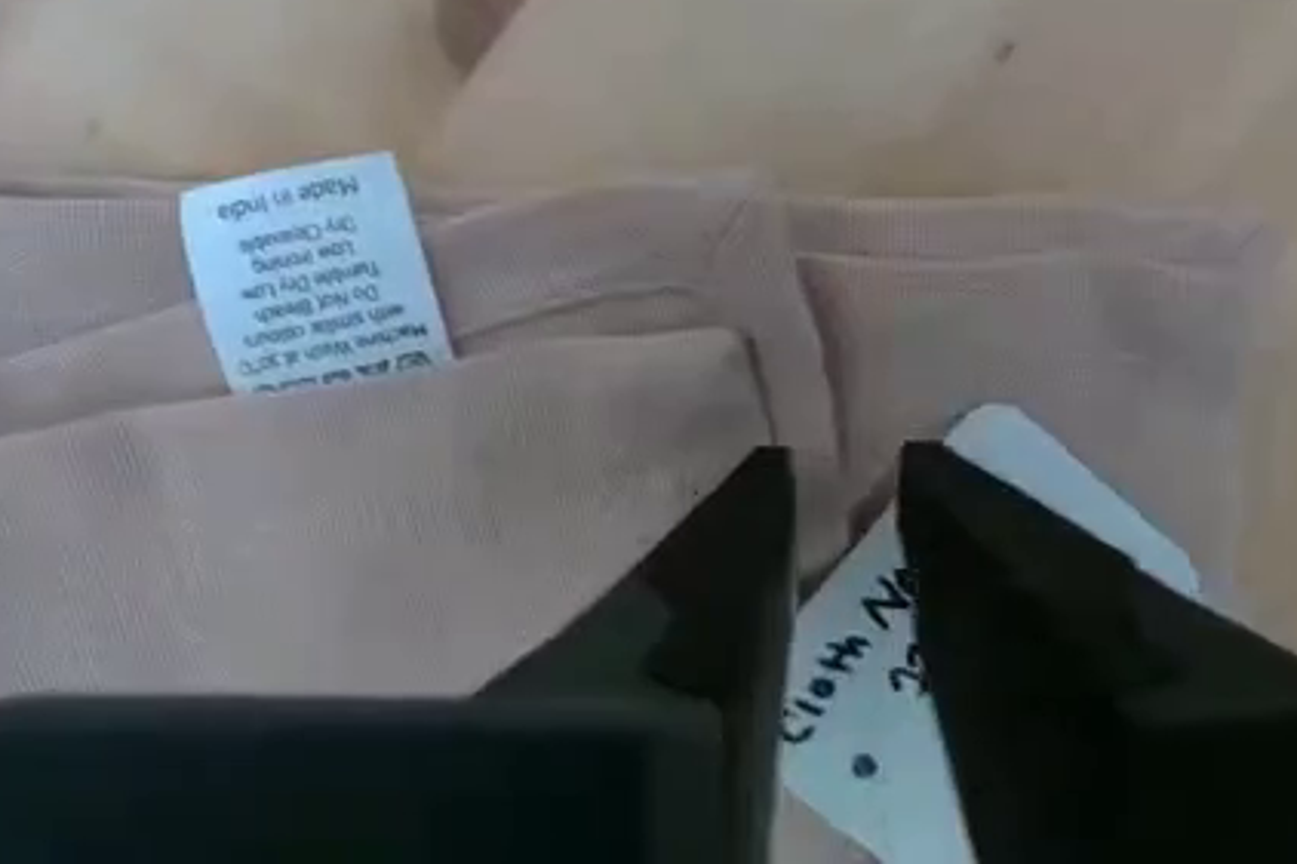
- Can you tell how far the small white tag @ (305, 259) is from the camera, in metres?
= 0.113
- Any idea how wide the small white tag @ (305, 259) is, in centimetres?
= 2.6
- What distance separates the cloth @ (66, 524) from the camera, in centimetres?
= 11.3
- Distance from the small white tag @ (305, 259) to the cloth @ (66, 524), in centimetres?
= 4.1
